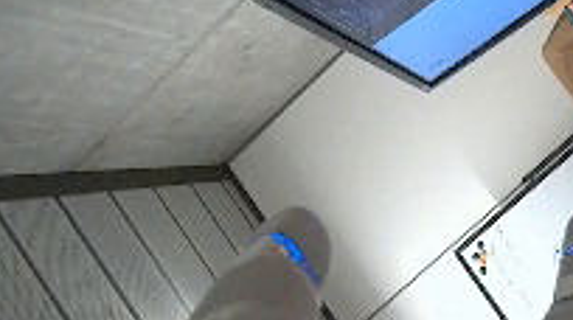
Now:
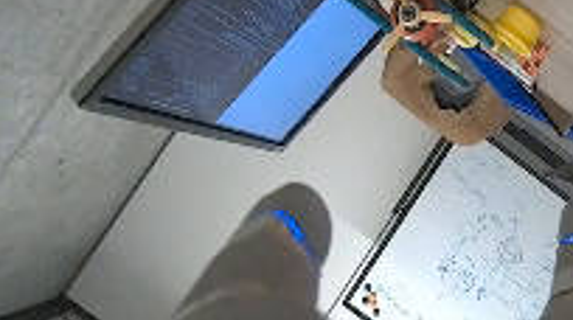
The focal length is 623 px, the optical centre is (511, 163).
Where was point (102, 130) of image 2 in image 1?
[285, 28]
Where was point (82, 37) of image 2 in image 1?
out of view
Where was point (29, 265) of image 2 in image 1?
[205, 130]
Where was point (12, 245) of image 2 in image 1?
[194, 109]
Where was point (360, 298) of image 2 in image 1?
[471, 253]
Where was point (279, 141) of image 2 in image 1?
[429, 81]
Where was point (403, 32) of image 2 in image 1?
[570, 2]
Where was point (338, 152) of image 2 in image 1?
[484, 107]
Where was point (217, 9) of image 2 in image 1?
out of view
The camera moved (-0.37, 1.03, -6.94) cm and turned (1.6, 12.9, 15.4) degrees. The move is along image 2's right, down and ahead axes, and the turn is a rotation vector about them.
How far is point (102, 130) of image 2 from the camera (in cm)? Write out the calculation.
Match in image 1: (285, 28)
Lens distortion: small, but non-square pixels can throw off triangulation
Estimated depth: about 198.4 cm
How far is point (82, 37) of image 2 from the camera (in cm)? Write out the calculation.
Match in image 1: out of view, so can't triangulate
Estimated depth: about 165.3 cm
